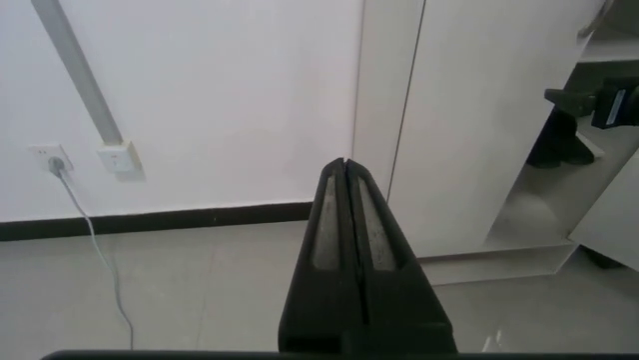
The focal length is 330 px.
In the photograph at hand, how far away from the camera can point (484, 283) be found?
0.785 meters

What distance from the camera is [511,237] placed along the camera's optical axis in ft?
2.363

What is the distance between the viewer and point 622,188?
0.576m

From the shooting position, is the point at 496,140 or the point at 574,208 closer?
the point at 496,140

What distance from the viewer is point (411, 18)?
1.174 feet

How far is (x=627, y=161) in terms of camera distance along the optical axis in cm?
55.0

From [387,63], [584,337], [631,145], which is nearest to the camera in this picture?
[387,63]

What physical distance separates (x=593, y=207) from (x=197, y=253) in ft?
2.786

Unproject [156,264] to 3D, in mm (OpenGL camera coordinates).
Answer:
(-380, -186, -761)

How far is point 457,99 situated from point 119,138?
0.627m

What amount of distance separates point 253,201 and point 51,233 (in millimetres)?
488

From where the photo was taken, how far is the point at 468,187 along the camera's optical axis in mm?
554

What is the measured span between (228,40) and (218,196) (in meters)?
0.357

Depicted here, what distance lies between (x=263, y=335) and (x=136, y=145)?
472 millimetres

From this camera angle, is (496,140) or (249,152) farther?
(249,152)

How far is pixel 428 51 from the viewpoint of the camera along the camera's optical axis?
1.254 feet

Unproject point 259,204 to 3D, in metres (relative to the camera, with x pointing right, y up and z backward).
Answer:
(-0.147, -0.048, -0.810)

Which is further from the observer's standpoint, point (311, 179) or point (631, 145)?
point (311, 179)

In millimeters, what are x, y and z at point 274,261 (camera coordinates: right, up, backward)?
(-106, -183, -783)

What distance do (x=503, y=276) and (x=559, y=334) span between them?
0.508ft

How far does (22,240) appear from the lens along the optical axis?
2.557ft

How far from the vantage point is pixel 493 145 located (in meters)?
0.497

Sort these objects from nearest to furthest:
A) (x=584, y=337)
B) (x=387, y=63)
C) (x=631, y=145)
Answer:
(x=387, y=63)
(x=631, y=145)
(x=584, y=337)
